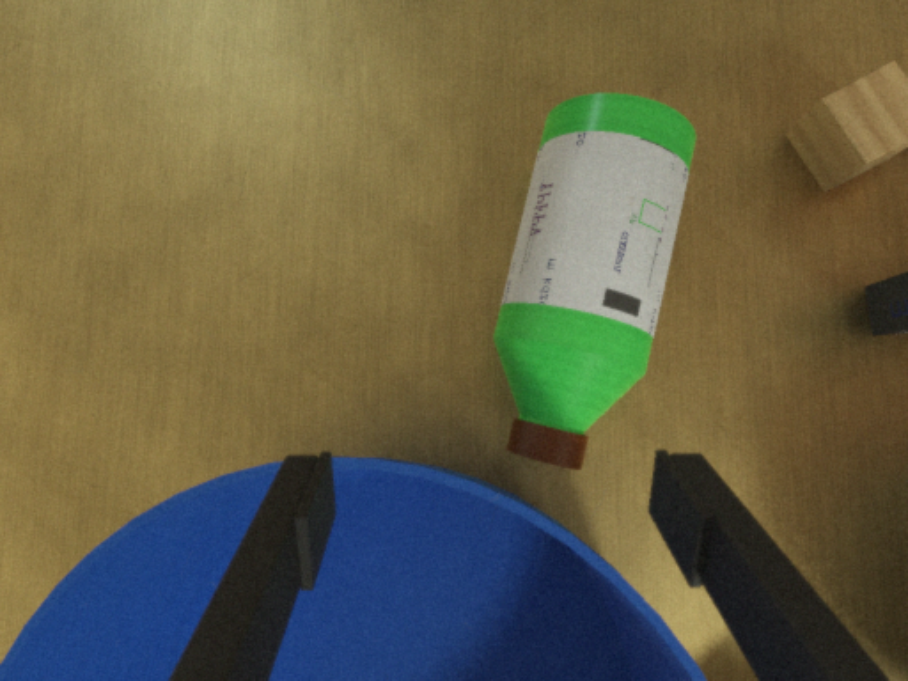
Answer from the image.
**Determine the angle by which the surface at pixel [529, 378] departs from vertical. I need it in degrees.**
42°.

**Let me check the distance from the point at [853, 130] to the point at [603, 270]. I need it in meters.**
0.122 metres.

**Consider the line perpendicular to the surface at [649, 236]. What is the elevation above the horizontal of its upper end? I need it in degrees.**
54°.

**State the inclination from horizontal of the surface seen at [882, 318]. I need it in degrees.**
90°.

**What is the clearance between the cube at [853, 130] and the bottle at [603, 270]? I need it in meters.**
0.053 metres.

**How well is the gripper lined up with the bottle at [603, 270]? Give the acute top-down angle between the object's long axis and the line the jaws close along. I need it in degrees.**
76°.

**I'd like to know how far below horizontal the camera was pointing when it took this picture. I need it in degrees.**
81°.

